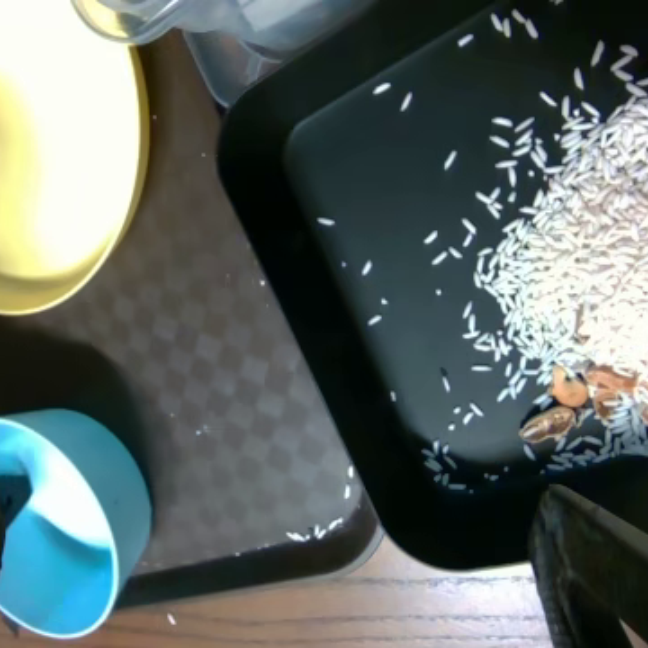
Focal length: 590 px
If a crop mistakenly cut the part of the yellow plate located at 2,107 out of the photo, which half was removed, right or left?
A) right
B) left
B) left
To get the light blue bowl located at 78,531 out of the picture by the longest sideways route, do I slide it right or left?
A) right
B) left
A) right
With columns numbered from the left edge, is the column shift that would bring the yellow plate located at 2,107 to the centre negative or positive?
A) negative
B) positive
B) positive
